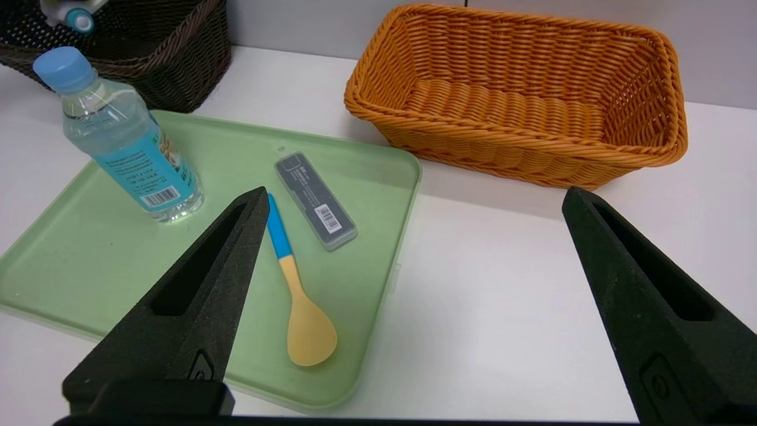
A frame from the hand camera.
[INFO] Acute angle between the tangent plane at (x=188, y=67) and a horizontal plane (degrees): 74 degrees
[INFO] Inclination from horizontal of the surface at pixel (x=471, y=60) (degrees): 76 degrees
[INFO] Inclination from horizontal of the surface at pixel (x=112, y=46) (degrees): 4 degrees
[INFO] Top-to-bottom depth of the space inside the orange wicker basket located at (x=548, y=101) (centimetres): 7.8 cm
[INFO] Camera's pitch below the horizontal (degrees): 55 degrees
